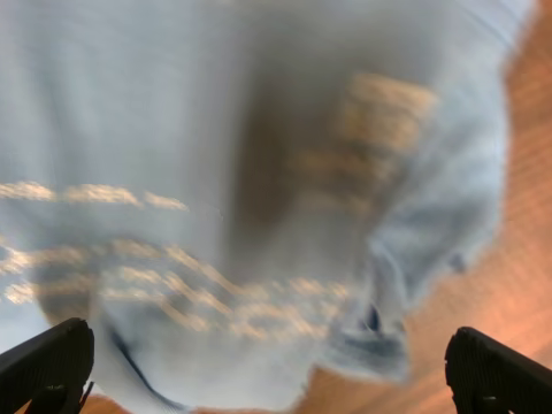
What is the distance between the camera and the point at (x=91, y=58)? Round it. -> Approximately 13 centimetres.
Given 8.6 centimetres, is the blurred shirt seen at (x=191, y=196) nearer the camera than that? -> No.
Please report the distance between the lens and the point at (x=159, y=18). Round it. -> Approximately 13 centimetres.
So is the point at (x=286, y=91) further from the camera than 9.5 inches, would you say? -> No.
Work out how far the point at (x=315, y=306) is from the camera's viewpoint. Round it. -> Approximately 16 centimetres.
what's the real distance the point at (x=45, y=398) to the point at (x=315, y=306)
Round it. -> Approximately 11 centimetres.
